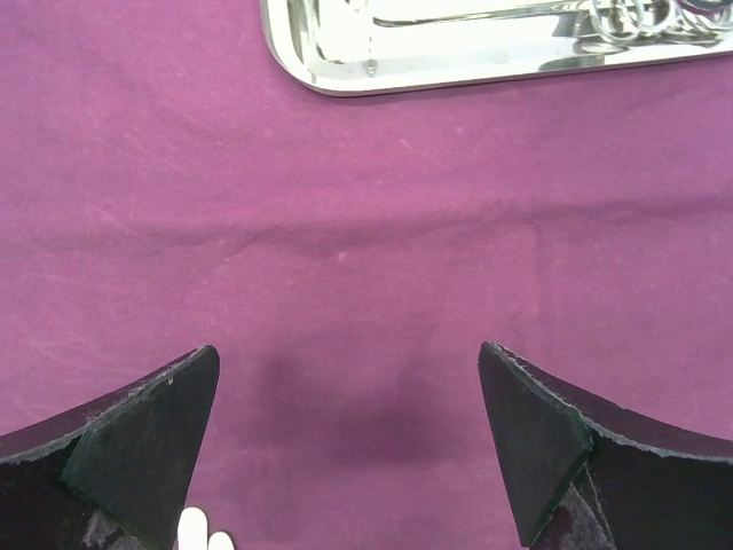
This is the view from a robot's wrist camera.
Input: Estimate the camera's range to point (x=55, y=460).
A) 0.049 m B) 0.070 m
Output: B)
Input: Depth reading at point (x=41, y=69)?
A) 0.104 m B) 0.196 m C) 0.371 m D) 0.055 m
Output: B)
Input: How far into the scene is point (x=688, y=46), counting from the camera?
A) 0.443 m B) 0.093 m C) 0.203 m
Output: C)
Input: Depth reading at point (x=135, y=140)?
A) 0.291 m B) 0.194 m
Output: B)
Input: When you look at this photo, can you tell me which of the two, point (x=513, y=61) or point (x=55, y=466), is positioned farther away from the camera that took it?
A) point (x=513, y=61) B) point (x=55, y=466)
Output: A)
